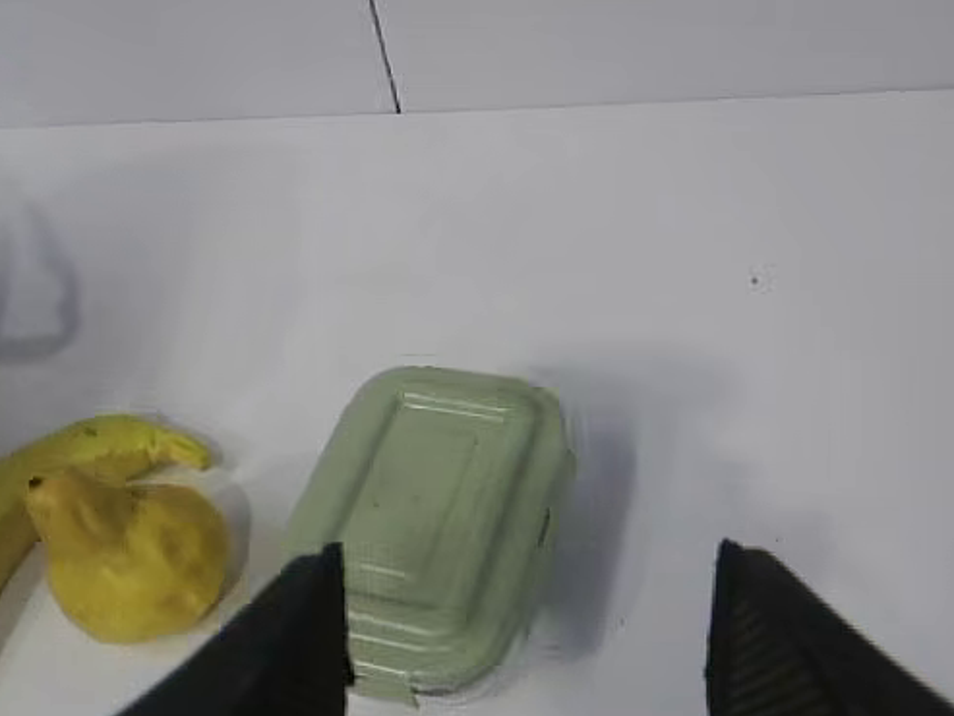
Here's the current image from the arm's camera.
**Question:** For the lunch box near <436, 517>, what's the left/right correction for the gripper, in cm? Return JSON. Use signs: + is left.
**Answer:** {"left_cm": 3.1}

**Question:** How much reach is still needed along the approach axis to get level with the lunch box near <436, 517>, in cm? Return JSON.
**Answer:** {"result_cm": 22.9}

